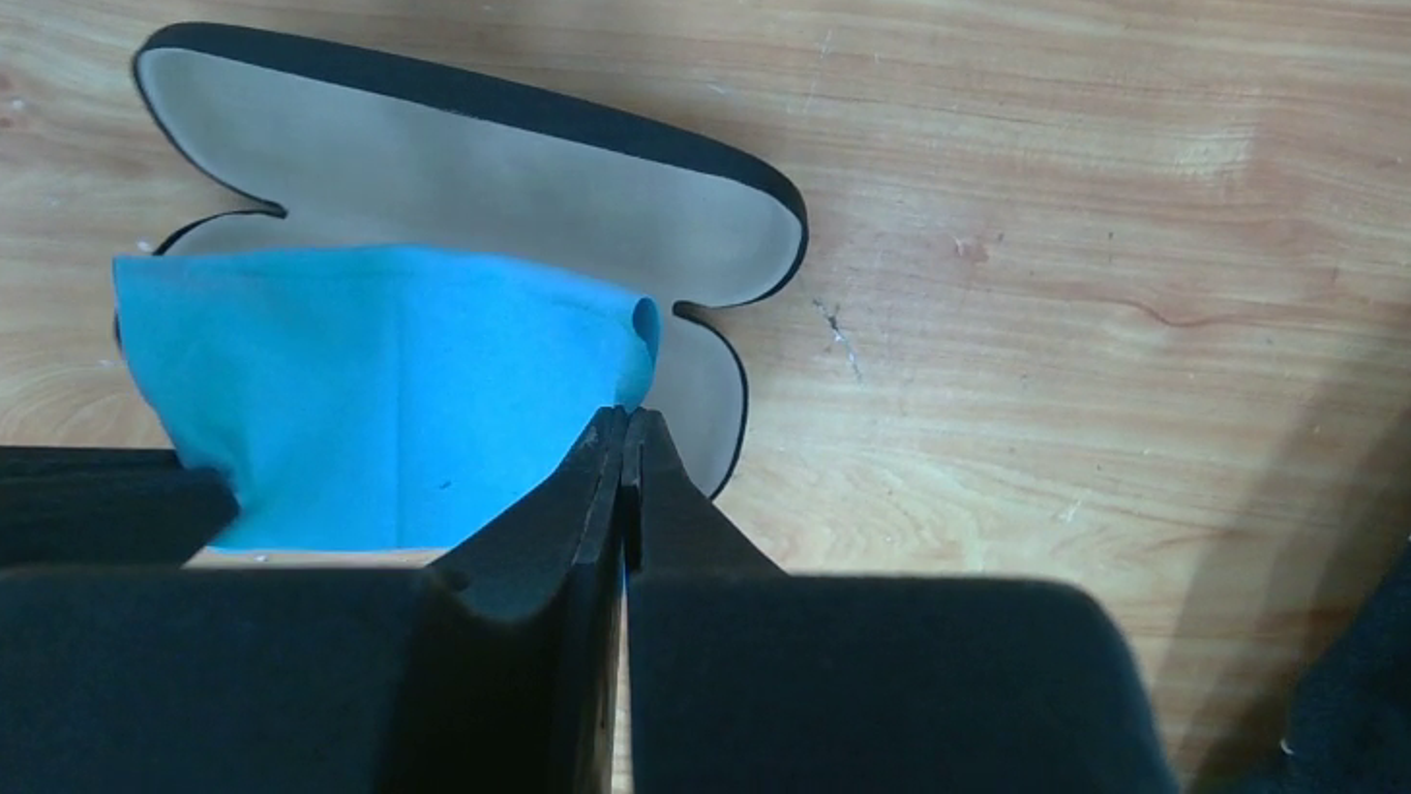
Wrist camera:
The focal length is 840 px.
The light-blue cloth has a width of sixty-four millimetres.
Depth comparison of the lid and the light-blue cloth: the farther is the lid.
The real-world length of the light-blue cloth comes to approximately ninety-seven millimetres.
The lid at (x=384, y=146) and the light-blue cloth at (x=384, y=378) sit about seventy-eight millimetres from each other.
